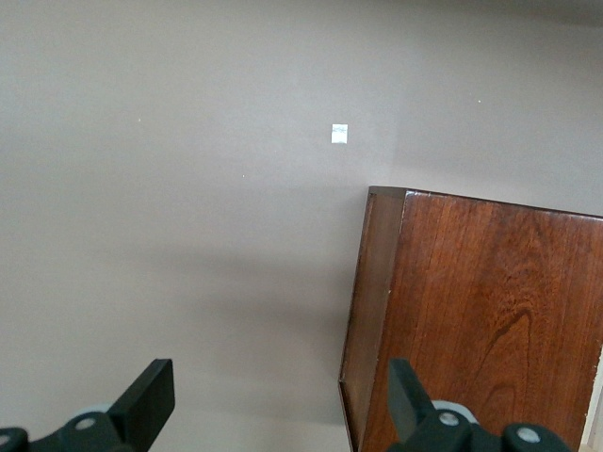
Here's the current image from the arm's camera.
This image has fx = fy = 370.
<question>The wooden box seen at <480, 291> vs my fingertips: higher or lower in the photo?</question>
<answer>higher</answer>
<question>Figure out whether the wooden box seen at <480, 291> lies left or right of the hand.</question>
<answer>right</answer>
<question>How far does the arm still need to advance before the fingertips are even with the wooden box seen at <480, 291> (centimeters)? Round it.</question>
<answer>around 23 cm</answer>
